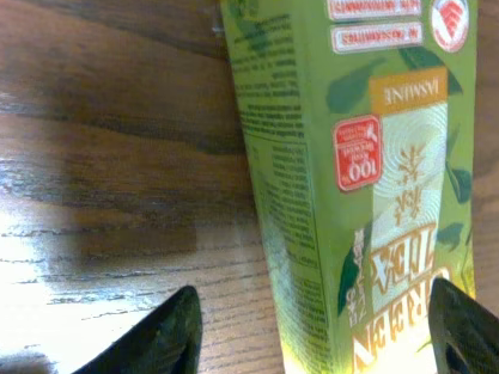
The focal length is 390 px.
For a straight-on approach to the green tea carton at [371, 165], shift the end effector 1 cm to the right and 4 cm up.
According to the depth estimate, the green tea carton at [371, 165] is 9 cm from the camera.
